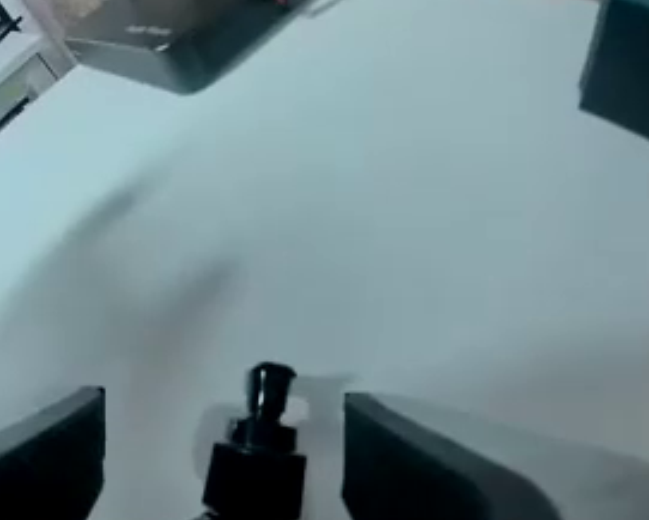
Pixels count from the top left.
**How far is the spot at pixel (85, 454) from the spot at pixel (96, 226)? Measure in cm. Answer in JSON.**
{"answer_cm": 16.4}

**Depth estimate for the spot at pixel (302, 293), please. Measure in cm. Answer in JSON.**
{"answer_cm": 15.6}

**Is the spot at pixel (537, 389) at a shallower depth than the spot at pixel (96, 226)? Answer in JSON.**
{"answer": true}

**camera to the spot at pixel (161, 468) distance pls
Measure in cm. Answer in JSON.**
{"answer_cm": 12.9}

**Guess how far the spot at pixel (302, 389) is from the lens. Measure in cm. Answer in JSON.**
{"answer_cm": 13.7}

**What's the camera's distance to the spot at pixel (319, 516)? Measure in cm. Answer in JSON.**
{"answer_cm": 11.5}

**Taking depth into account, what's the distance between the spot at pixel (319, 516) and the spot at pixel (302, 293)? Measure in cm. Answer in JSON.**
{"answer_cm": 8.5}

**How much distance separates the camera from the spot at pixel (85, 454)? Measure in cm. Answer in JSON.**
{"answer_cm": 7.2}

